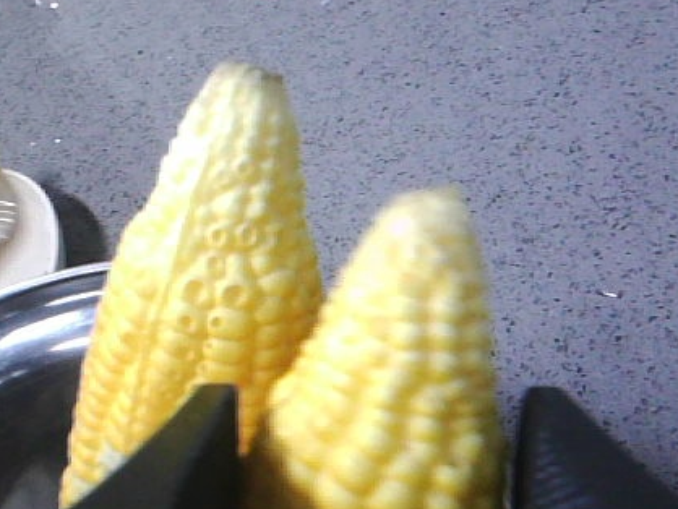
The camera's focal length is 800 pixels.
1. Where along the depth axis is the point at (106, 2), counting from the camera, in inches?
About 22.2 in.
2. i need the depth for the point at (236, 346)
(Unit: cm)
About 13.0 cm.
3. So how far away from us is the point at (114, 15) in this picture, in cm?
About 55.1 cm.
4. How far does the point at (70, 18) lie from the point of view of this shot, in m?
About 0.572 m.
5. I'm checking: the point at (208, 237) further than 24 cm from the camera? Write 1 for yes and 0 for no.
0
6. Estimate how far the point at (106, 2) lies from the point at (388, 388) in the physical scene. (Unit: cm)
About 53.6 cm.
